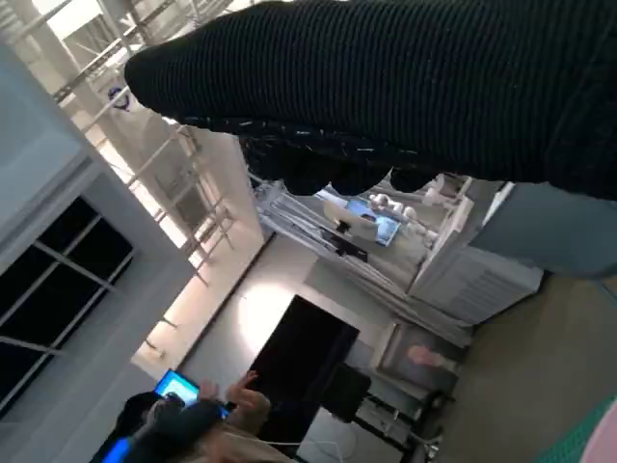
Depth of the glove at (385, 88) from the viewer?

Somewhere near 6.7 centimetres.

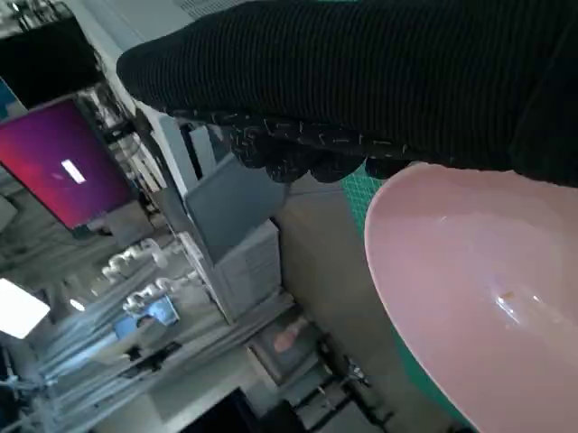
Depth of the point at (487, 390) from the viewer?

Somewhere near 20.1 centimetres.

